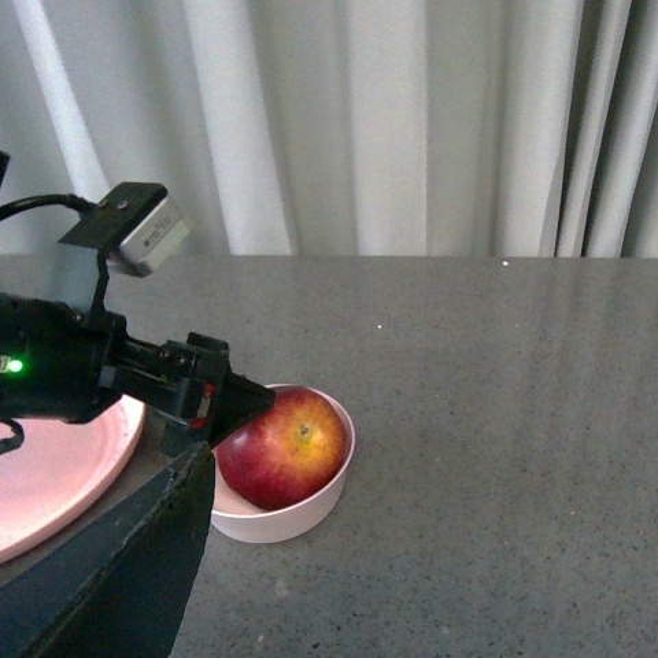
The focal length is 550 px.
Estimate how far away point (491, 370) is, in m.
0.512
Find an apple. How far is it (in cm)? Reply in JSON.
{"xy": [287, 453], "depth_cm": 34.6}
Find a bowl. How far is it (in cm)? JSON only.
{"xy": [237, 520], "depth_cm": 33.8}
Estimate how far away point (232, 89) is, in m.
0.608
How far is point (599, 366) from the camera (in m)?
0.518
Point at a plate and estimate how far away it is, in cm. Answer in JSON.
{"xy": [18, 496], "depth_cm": 38.6}
